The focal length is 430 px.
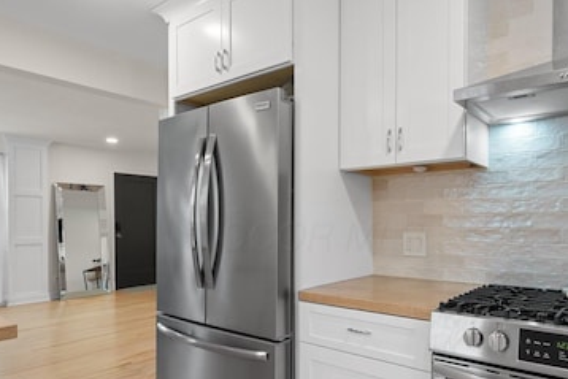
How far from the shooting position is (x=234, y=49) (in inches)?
88.3

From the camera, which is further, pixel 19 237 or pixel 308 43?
pixel 19 237

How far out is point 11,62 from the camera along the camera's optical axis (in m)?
3.01

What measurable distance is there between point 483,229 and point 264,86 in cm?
134

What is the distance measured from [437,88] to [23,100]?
14.9 feet

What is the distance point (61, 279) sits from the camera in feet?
23.6

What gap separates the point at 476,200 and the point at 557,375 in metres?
1.00

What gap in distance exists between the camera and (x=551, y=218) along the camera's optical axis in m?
1.76

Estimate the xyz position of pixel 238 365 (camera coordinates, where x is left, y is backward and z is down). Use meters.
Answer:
(0.20, -1.90, 0.79)

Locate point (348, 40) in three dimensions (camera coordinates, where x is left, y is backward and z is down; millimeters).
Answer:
(-317, -2143, -702)

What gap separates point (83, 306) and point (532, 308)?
257 inches

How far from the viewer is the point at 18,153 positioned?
698 centimetres

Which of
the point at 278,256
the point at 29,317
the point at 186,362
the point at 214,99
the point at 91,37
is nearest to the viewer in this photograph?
the point at 278,256

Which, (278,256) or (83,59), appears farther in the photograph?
(83,59)

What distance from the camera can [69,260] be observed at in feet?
24.0

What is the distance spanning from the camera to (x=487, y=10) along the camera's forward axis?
1996mm

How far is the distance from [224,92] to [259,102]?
67cm

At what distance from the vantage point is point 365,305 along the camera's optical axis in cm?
162

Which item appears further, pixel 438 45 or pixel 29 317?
pixel 29 317

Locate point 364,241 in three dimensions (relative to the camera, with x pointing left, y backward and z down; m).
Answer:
(-0.44, -2.29, 0.29)

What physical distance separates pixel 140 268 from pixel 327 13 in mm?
7176

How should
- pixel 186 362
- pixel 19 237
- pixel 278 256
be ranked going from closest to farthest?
pixel 278 256 → pixel 186 362 → pixel 19 237

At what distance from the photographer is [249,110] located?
196cm
